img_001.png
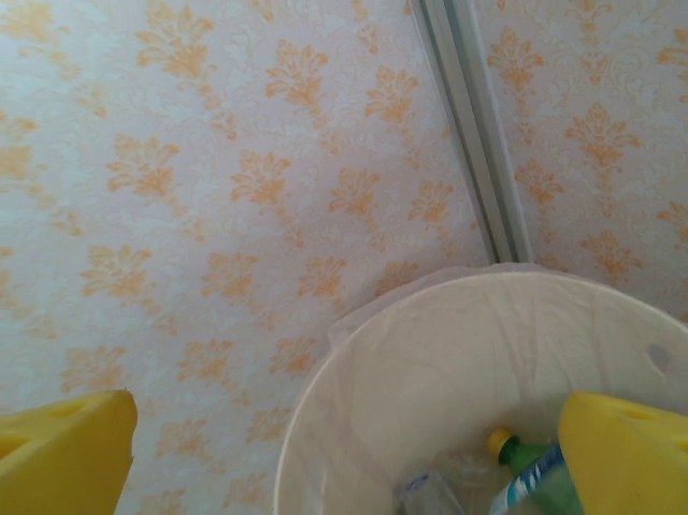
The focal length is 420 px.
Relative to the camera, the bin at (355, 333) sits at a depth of 332 mm.
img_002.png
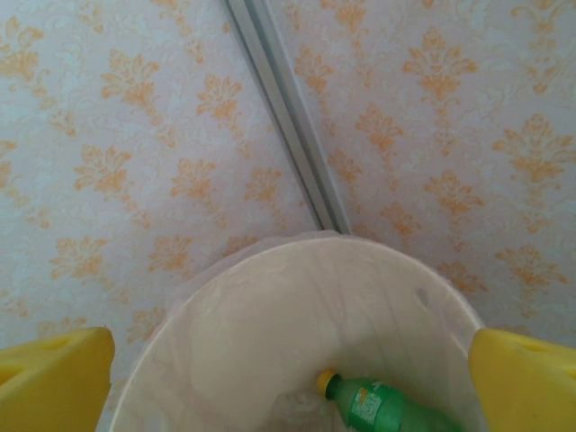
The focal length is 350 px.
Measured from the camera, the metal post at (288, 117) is 414 mm away.
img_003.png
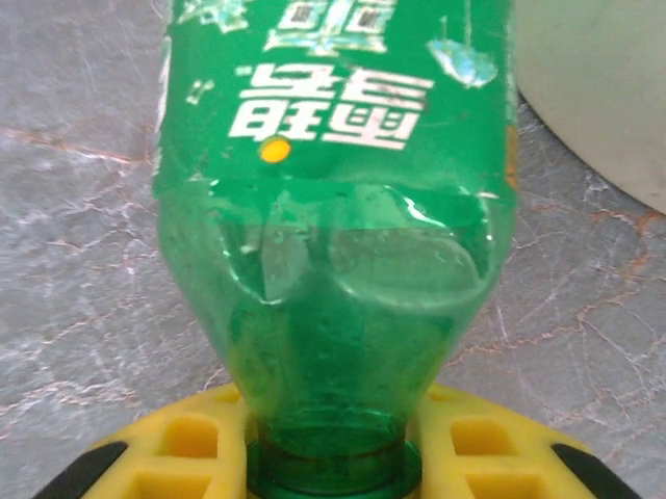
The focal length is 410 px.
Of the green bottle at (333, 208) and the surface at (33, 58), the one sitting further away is the surface at (33, 58).
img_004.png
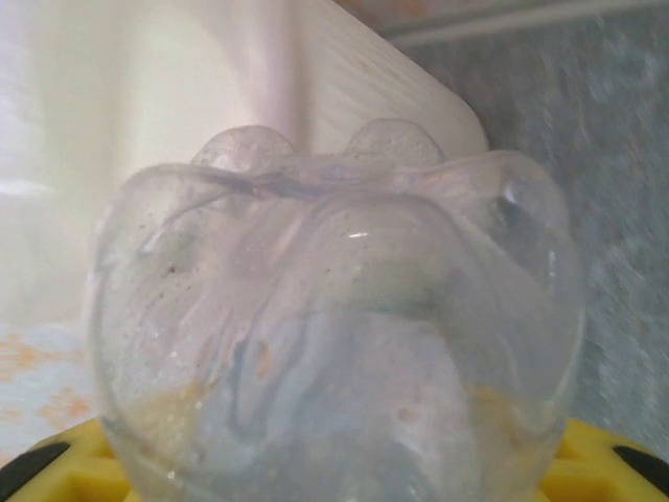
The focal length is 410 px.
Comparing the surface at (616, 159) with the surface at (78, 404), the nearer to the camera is the surface at (616, 159).
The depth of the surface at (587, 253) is 270 mm.
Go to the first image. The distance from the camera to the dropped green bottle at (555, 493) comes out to 352 mm.
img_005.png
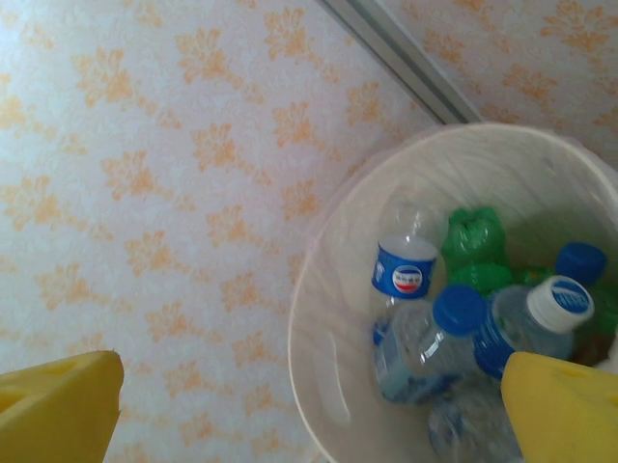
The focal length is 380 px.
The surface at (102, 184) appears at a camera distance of 385 mm.
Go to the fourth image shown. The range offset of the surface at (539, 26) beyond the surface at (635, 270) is 68 mm.
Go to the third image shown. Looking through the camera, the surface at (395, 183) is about 55 mm away.
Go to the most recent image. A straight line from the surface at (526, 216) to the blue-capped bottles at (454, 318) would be 174 mm long.
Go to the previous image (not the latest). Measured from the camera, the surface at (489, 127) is 339 mm away.
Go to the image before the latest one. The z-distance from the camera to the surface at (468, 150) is 312 mm.
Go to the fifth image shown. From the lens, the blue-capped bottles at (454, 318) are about 245 mm away.
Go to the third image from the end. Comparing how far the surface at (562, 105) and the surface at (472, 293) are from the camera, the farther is the surface at (562, 105).
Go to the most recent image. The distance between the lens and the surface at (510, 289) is 284 mm.
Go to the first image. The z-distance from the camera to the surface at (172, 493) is 455 mm.
